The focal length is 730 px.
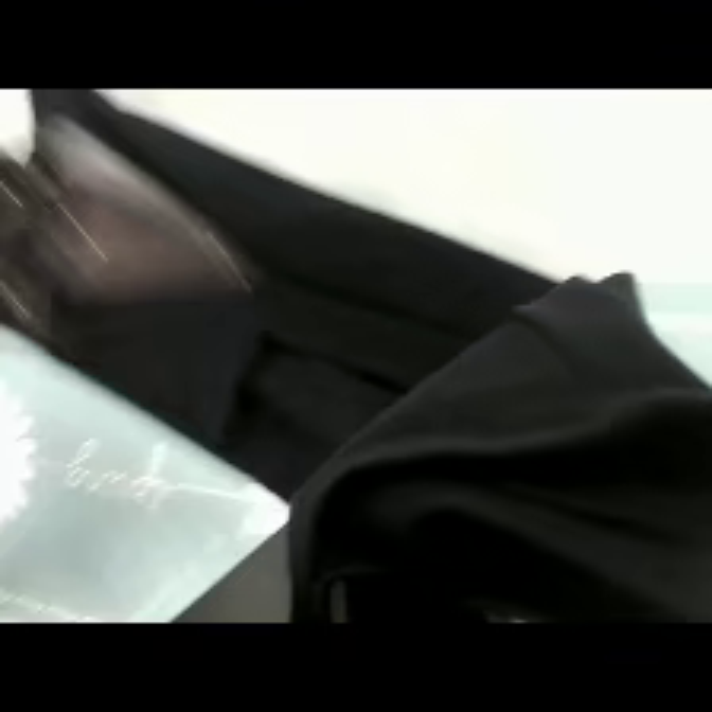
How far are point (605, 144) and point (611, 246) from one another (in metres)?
0.050

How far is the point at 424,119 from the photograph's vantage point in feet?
1.325

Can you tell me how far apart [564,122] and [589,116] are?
0.012 m

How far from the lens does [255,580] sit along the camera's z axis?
15.0 cm

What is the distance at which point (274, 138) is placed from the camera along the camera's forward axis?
45.0 cm

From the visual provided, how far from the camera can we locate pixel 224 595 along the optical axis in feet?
0.465

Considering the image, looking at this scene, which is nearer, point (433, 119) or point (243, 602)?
point (243, 602)

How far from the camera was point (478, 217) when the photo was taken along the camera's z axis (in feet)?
1.284

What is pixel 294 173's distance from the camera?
1.459ft

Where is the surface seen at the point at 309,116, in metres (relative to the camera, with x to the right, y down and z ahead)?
(0.000, -0.169, 0.440)

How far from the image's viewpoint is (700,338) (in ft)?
1.118

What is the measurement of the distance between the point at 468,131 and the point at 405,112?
0.041 meters

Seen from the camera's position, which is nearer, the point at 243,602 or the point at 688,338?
the point at 243,602

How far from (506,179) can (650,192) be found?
0.228 ft

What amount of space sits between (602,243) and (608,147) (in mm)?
46

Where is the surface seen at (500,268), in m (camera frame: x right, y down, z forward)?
(0.100, -0.067, 0.381)

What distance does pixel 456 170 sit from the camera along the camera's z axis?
396mm

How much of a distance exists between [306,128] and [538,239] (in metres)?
0.158

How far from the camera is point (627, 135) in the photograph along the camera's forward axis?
13.96 inches

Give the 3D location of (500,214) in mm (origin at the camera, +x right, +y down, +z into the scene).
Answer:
(101, -96, 385)
